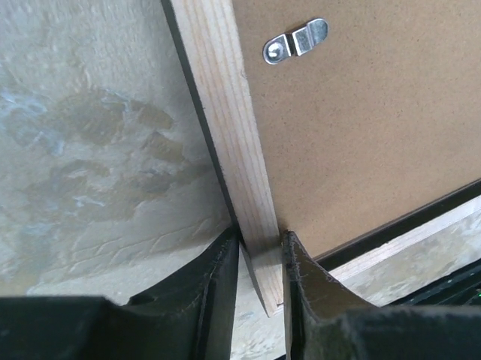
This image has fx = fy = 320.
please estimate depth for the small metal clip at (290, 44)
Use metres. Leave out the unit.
0.106
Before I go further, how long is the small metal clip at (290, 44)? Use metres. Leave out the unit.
0.024
